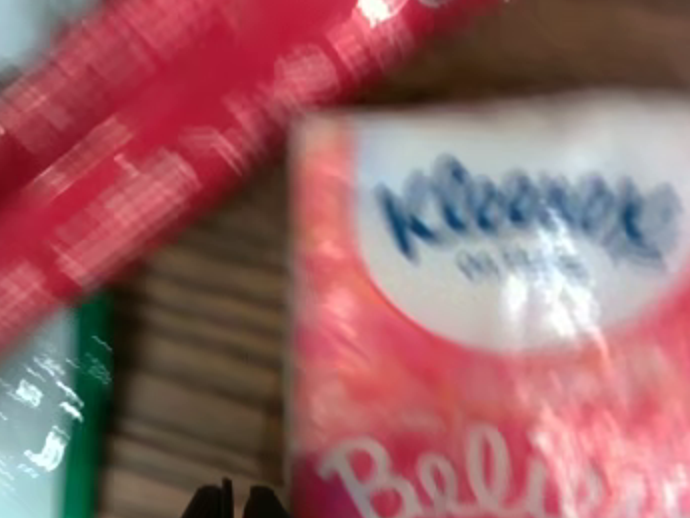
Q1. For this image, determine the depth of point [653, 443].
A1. 8.2 centimeters

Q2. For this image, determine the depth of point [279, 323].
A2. 10.4 centimeters

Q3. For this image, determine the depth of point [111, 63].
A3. 7.8 centimeters

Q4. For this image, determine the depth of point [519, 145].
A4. 7.7 centimeters

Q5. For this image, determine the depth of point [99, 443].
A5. 10.8 centimeters

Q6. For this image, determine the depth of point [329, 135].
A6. 7.9 centimeters

